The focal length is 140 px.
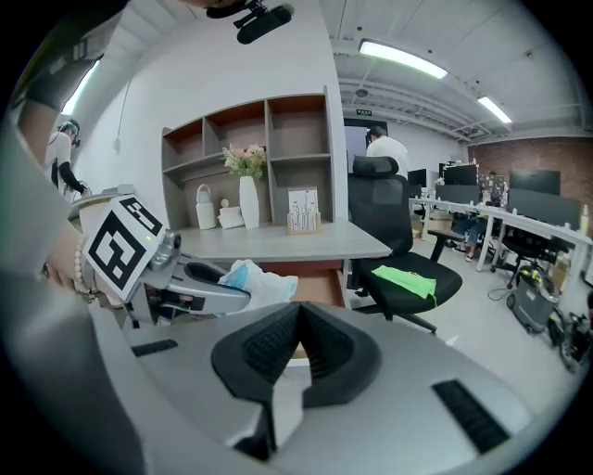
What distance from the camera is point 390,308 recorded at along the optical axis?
45.9 centimetres

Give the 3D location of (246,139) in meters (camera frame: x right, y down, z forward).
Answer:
(-0.270, -0.481, 0.602)

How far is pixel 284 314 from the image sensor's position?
80 millimetres

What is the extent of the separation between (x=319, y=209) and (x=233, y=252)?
48.3 cm

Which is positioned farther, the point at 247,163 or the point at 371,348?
the point at 247,163

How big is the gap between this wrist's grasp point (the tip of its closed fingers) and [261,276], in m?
0.082

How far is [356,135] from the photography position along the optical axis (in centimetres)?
316.6

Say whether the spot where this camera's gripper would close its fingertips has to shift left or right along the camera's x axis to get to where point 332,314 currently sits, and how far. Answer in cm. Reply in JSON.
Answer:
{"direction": "right", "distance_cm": 2.6}

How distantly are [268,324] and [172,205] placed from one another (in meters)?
0.926

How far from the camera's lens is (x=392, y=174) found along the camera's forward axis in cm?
86.0

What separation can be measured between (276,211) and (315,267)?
36.4cm

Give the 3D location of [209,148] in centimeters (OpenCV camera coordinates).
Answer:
(-43.4, -41.1, 53.8)

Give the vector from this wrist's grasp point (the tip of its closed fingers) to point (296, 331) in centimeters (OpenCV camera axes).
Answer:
(0.5, 2.0, -1.4)

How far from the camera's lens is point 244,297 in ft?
0.530

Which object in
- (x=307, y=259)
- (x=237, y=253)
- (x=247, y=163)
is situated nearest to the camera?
(x=307, y=259)

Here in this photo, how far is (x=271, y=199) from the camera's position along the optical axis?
1.826 ft

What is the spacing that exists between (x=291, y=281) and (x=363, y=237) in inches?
10.30

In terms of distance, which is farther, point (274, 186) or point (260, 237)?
point (274, 186)

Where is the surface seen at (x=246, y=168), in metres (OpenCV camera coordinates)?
(-0.205, -0.255, 0.488)

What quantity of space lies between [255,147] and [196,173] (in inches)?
17.11

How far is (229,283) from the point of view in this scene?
0.535ft

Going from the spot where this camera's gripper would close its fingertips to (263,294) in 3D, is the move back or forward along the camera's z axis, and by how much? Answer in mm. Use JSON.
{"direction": "forward", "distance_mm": 69}

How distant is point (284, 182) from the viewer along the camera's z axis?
660 millimetres

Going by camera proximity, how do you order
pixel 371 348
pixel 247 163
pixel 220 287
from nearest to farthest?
pixel 371 348
pixel 220 287
pixel 247 163

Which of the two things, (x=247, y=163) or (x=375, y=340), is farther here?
(x=247, y=163)

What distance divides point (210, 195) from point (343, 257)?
76.4cm

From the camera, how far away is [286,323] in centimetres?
8.1
